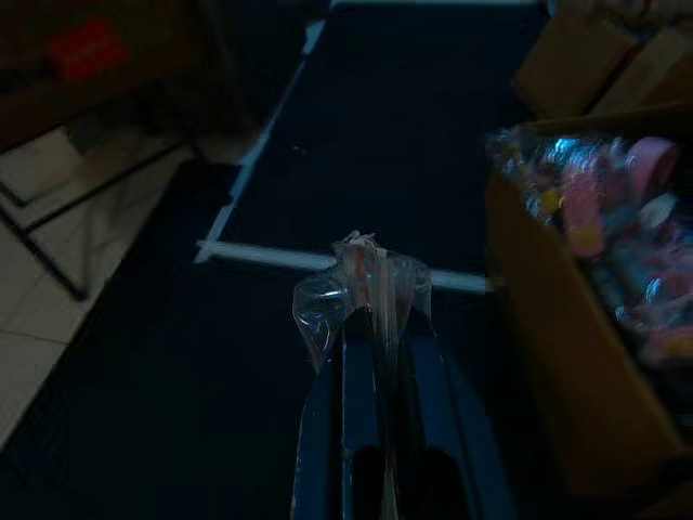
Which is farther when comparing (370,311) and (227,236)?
(227,236)

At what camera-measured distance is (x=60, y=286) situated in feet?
3.313

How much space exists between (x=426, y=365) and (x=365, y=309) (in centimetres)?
2.1

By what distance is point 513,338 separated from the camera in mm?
794

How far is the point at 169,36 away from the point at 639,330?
85.1cm

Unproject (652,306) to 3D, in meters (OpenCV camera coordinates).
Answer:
(0.327, 0.055, 0.466)

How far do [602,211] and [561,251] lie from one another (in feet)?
0.228

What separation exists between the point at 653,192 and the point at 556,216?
0.125 m

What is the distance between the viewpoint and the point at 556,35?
1.033 metres

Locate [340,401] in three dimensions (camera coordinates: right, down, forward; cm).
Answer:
(-0.1, 2.5, 7.4)

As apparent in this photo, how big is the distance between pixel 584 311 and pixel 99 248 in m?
1.038

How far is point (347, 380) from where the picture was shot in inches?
2.95

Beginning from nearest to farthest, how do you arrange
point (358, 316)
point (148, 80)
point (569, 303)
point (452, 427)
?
point (452, 427) < point (358, 316) < point (569, 303) < point (148, 80)

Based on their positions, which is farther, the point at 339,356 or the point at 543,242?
the point at 543,242

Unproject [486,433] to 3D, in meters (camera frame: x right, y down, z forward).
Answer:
(0.022, 0.028, 0.069)

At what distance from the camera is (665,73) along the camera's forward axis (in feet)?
2.674

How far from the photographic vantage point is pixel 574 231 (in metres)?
0.543

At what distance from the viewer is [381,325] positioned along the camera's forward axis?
9.6 centimetres

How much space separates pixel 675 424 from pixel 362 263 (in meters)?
0.466

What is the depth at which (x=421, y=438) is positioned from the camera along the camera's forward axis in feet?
0.229

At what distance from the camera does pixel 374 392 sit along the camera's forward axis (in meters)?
0.073

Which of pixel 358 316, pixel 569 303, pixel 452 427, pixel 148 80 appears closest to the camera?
pixel 452 427

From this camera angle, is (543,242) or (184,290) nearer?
(543,242)
